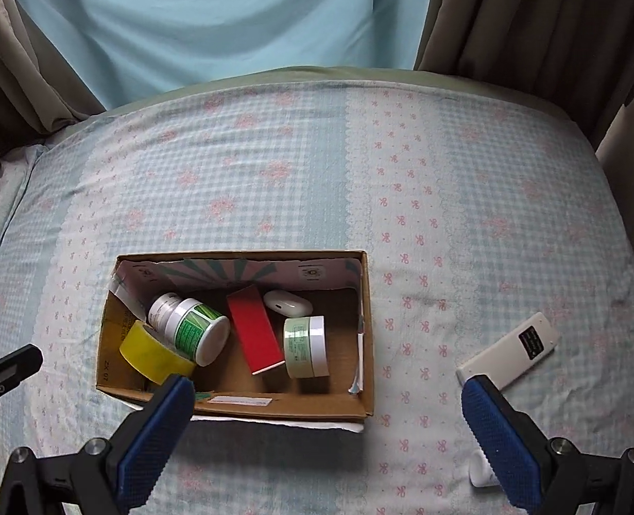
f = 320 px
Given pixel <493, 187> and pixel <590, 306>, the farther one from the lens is pixel <493, 187>.
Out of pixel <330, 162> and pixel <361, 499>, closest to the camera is pixel <361, 499>.
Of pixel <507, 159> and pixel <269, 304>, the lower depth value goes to pixel <269, 304>.
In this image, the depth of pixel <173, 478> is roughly 31.9 centimetres.
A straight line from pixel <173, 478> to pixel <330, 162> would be 51.0 centimetres long.
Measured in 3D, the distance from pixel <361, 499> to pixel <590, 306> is 40.0 centimetres.
